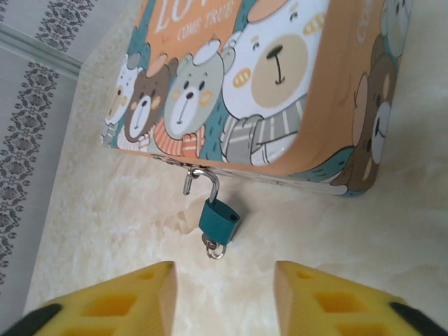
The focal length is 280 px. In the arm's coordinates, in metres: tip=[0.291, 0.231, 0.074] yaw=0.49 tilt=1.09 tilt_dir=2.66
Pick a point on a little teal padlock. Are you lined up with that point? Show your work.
Little teal padlock: pixel (218, 222)
Where the gripper would land if lowered vertically: (323, 275)
Error right in the picture ≈ -0.056 m
Error up in the picture ≈ 0.032 m
Picture right, in the arm's axes = (cos(yaw), sin(yaw)) = (cos(0.49), sin(0.49)) = (0.882, 0.471)
Picture up, in the arm's axes = (-sin(yaw), cos(yaw)) = (-0.471, 0.882)
Move = error right × picture right + error up × picture up = -0.056 × (0.882, 0.471) + 0.032 × (-0.471, 0.882) = (-0.064, 0.002) m
New position = tip + move = (0.291, 0.231) + (-0.064, 0.002) = (0.227, 0.233) m
Length of the move = √((-0.064)² + 0.002²) = 0.064 m
Lined up (within 0.02 m)? 0.064 ≥ 0.02, so no
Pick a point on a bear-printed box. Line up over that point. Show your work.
Bear-printed box: pixel (271, 91)
Where the gripper would land if lowered vertically: (323, 275)
Error right in the picture ≈ 0.028 m, after correcting for the viewing angle (in raw pixels, the point is left of the landing spot)
Error up in the picture ≈ 0.057 m
Picture right, in the arm's axes = (cos(yaw), sin(yaw)) = (cos(0.49), sin(0.49)) = (0.882, 0.471)
Picture up, in the arm's axes = (-sin(yaw), cos(yaw)) = (-0.471, 0.882)
Move = error right × picture right + error up × picture up = 0.028 × (0.882, 0.471) + 0.057 × (-0.471, 0.882) = (-0.002, 0.063) m
New position = tip + move = (0.291, 0.231) + (-0.002, 0.063) = (0.289, 0.294) m
Length of the move = √((-0.002)² + 0.063²) = 0.063 m
Lined up to begin with (within 0.02 m)? 0.063 ≥ 0.02, so no
